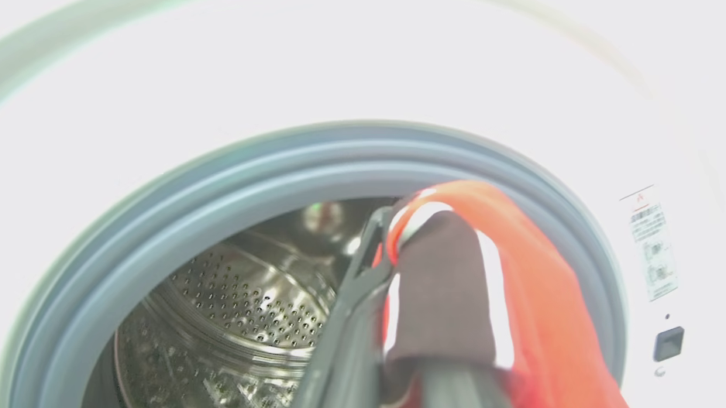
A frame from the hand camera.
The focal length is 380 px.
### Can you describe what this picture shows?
A gripper holds an orange, dark grey and white piece of fabric at the open door of a white front-loading washing machine with a shiny metal drum.

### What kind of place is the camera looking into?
It is looking into the open front of a washing machine.

### Please tell me the depth of the spot at pixel (309,306) as seen from the camera. (in metres)
0.623 metres

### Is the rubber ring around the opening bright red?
No, it's bluish grey.

### Along the viewing direction, how far away is the perforated steel drum near (225,337), in metres?
0.608 metres

### At what distance from the camera does the spot at pixel (135,217) appear, in metres?
0.162 metres

